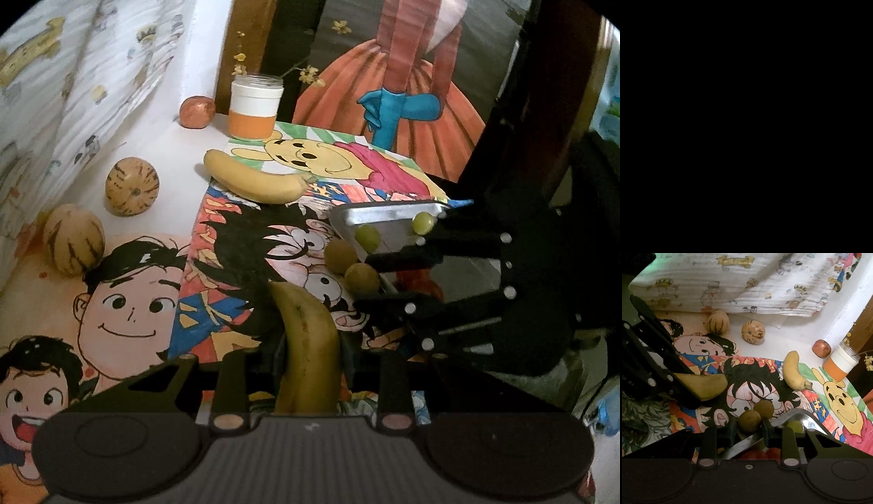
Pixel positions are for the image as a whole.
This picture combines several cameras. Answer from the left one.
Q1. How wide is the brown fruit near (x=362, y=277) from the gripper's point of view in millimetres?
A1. 27

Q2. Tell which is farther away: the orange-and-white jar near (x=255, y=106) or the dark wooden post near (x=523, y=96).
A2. dark wooden post

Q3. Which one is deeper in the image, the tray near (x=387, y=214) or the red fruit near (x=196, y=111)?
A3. red fruit

